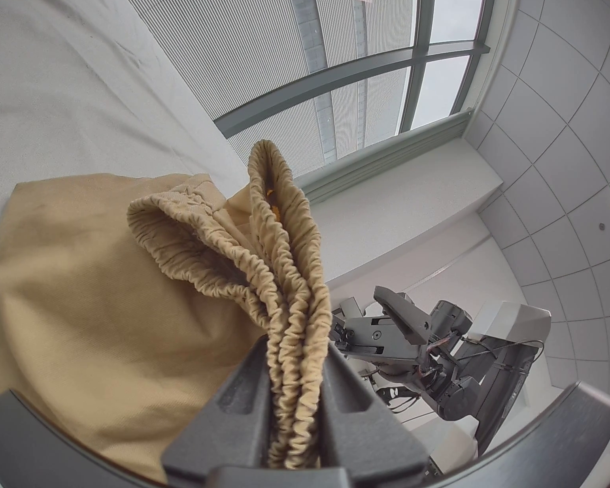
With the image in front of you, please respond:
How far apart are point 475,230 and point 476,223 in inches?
4.20

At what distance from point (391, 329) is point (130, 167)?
0.413 meters

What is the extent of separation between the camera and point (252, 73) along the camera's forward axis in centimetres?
92.4

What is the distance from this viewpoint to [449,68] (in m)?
1.250

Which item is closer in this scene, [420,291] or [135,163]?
[135,163]

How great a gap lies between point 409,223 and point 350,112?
1.174 m

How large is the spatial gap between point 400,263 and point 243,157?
2.151 m

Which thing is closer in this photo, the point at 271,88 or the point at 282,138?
the point at 271,88

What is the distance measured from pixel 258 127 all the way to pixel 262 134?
0.214ft

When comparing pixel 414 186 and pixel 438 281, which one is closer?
pixel 414 186

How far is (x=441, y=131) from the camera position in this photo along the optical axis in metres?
1.833

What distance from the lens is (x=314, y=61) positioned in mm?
999

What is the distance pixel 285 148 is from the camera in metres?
1.429

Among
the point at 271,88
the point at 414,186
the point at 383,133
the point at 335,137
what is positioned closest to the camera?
the point at 271,88

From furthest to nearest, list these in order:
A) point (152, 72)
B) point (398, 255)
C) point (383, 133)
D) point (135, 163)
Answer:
point (398, 255) → point (383, 133) → point (152, 72) → point (135, 163)

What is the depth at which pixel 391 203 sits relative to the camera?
1.965 metres

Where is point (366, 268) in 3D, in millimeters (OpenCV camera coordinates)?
(640, 262, 2109)

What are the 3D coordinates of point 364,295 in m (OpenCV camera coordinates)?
(0.718, 0.627, 2.421)

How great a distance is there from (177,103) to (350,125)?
4.473 ft

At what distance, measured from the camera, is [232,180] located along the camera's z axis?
0.825 metres

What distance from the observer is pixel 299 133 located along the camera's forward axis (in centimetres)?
136.0

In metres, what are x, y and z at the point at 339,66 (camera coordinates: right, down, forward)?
(0.251, -1.164, 1.066)

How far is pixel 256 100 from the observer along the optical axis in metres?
1.081
